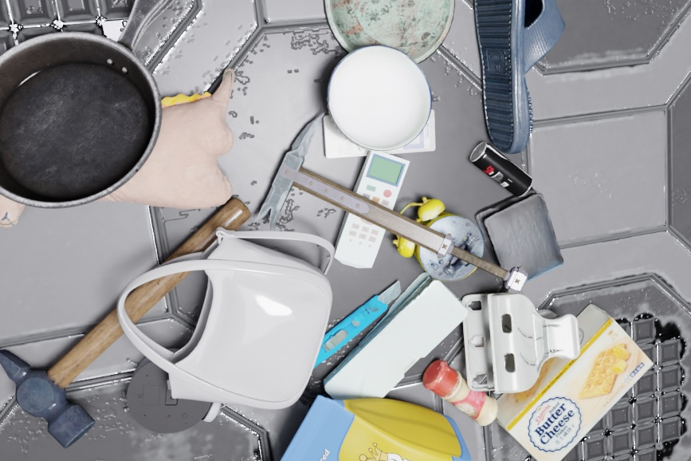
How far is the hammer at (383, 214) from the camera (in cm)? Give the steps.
Opposite edges: (305, 126), (520, 291)
Physical span across the view ≈ 31.5 cm
Span in the image = √((520 - 305)² + (291 - 126)²) = 271 px
Focal length ≈ 730 px
Depth = focal length × physical span / span in the image = 730 × 31.5 / 271 = 84.9 cm
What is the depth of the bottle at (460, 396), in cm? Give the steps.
Opposite edges: (426, 368), (496, 417)
Physical span across the view ≈ 11.2 cm
Span in the image = √((496 - 426)² + (417 - 368)²) = 85 px
Depth = focal length × physical span / span in the image = 730 × 11.2 / 85 = 96.2 cm
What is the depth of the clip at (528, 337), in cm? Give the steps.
Opposite edges: (463, 340), (580, 340)
Physical span across the view ≈ 14.8 cm
Span in the image = 580 - 463 = 117 px
Depth = focal length × physical span / span in the image = 730 × 14.8 / 117 = 92.3 cm
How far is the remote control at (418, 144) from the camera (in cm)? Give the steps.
Opposite edges: (323, 137), (435, 132)
Physical span across the view ≈ 13.4 cm
Span in the image = √((435 - 323)² + (137 - 132)²) = 112 px
Depth = focal length × physical span / span in the image = 730 × 13.4 / 112 = 87.3 cm
